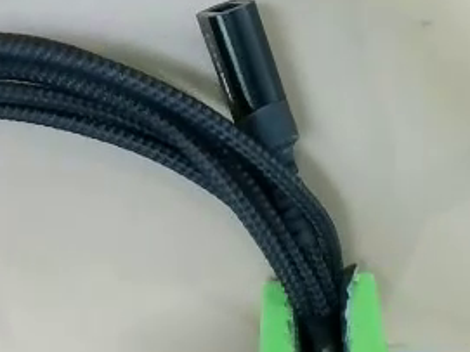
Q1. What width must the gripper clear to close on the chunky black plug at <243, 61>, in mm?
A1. 12

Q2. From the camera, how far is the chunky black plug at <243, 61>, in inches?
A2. 5.1

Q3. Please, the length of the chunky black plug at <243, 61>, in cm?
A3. 3.4

